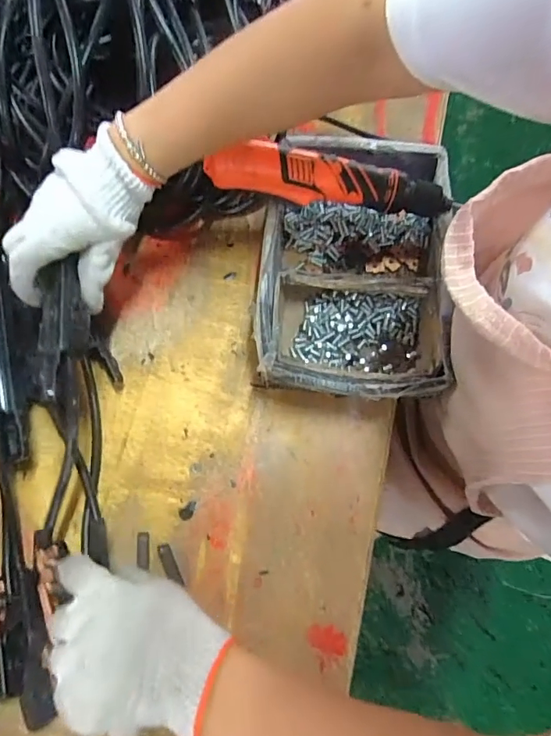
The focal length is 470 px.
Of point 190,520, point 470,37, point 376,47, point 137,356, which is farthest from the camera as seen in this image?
point 137,356

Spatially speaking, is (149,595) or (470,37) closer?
(470,37)

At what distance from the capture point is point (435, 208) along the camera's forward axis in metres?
0.457

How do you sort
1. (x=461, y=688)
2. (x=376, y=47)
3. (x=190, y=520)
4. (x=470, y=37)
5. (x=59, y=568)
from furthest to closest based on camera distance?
(x=461, y=688) → (x=190, y=520) → (x=59, y=568) → (x=376, y=47) → (x=470, y=37)

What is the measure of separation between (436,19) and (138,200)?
0.820ft

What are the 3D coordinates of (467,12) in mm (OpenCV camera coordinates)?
(102, -188, 247)

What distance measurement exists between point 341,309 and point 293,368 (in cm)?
9.7

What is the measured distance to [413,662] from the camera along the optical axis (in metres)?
1.078

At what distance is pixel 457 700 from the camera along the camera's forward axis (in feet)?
3.494

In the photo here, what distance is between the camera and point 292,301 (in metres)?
0.479

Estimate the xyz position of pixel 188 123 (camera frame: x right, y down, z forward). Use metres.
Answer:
(-0.065, -0.184, 0.350)

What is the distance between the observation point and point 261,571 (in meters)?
0.412

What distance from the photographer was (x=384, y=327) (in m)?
0.468

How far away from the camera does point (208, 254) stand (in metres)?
0.505

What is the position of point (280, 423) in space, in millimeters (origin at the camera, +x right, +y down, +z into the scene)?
(5, 53, 452)

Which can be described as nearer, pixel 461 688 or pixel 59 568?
pixel 59 568

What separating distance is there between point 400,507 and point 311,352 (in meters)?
0.207

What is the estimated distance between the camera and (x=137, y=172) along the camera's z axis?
37.5 centimetres

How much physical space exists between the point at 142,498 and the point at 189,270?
235mm

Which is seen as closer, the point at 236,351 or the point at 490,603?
the point at 236,351

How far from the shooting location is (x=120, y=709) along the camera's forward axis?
0.285 m

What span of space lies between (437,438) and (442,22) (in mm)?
368

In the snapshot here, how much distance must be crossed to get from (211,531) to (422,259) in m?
0.342
